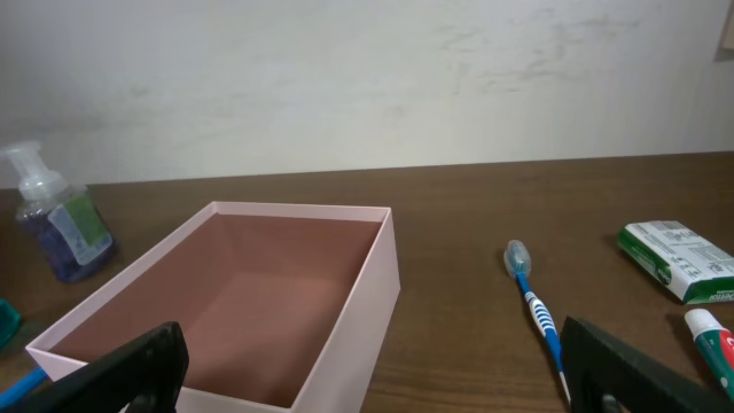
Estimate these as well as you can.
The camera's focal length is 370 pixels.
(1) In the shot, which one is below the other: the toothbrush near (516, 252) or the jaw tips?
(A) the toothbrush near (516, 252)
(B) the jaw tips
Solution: B
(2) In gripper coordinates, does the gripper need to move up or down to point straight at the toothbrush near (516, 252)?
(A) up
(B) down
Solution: B
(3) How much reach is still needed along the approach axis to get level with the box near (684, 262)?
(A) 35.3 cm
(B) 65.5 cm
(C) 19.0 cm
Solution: C
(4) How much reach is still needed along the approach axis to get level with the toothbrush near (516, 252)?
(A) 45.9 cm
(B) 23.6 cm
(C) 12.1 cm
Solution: B
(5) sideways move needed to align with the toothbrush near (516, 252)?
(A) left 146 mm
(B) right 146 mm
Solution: B
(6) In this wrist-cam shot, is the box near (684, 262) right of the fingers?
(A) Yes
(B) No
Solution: A
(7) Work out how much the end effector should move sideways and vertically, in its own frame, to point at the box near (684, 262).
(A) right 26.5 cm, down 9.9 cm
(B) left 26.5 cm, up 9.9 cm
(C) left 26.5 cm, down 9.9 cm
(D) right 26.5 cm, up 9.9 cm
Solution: A
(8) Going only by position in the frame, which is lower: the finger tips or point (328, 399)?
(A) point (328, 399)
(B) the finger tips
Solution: A
